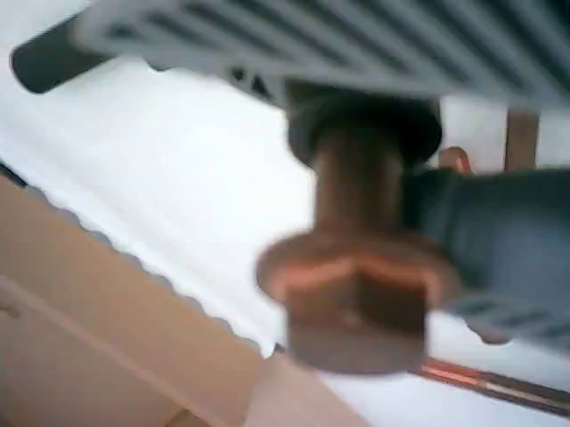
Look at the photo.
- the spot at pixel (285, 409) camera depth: 10 inches
